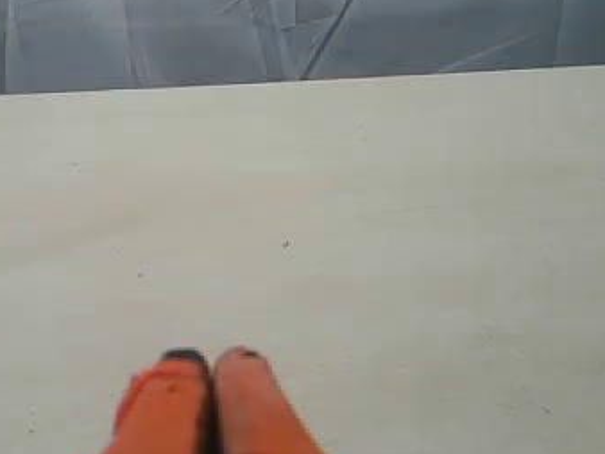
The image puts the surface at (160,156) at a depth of 23.5 in.
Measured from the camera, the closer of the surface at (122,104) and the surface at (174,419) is the surface at (174,419).
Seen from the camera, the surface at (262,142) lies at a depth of 24.5 in.
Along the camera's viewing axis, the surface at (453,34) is 33.5 in out.
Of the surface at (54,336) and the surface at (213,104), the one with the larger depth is the surface at (213,104).
